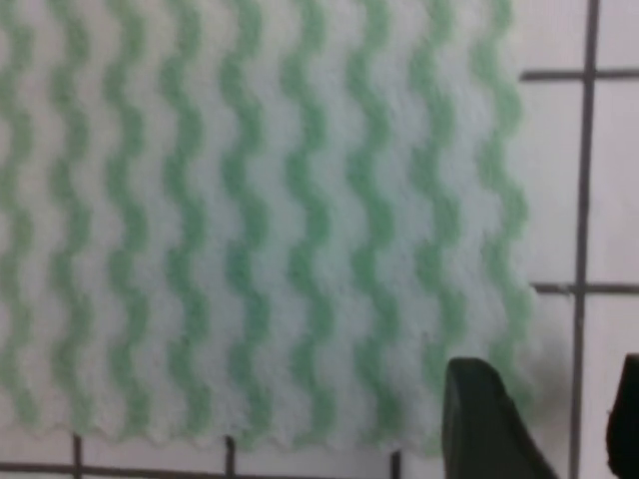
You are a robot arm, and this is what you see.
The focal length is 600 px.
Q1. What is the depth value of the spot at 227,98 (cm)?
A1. Approximately 16.8 cm

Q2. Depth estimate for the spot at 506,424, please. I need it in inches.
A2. Approximately 3.3 in

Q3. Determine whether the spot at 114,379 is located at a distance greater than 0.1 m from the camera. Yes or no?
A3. Yes

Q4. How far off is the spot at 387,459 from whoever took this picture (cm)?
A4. Approximately 16.5 cm

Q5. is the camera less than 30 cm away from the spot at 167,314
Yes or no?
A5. Yes

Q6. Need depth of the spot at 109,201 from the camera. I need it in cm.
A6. Approximately 17.5 cm

